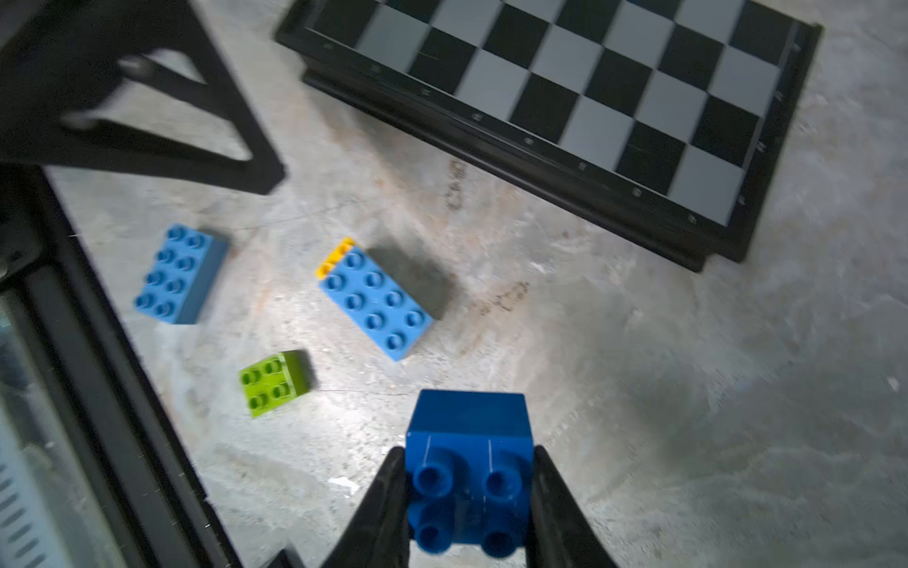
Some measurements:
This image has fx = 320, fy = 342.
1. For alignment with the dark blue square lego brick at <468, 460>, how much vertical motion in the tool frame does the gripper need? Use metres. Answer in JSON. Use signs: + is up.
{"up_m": 0.020}
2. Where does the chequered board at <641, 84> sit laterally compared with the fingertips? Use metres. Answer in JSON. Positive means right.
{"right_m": 0.121}
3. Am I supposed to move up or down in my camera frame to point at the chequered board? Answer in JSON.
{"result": "up"}
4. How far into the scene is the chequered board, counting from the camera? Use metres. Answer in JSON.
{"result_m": 0.221}
